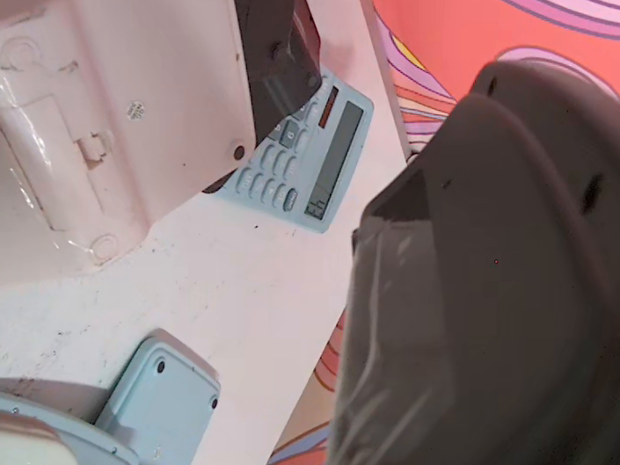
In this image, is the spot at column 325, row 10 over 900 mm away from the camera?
No
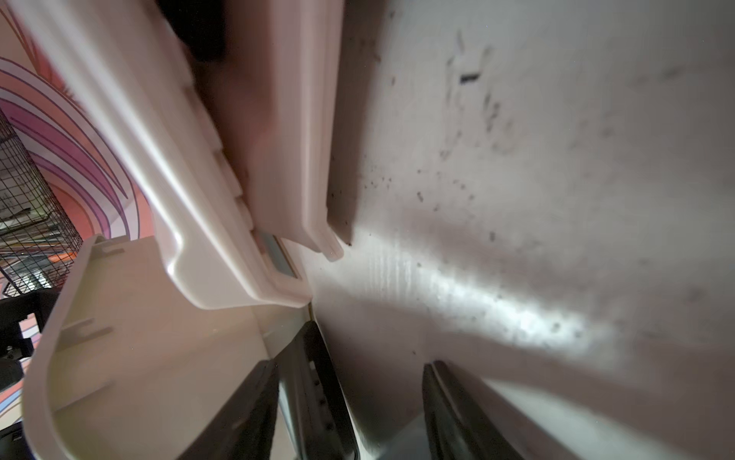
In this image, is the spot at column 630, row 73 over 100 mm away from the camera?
No
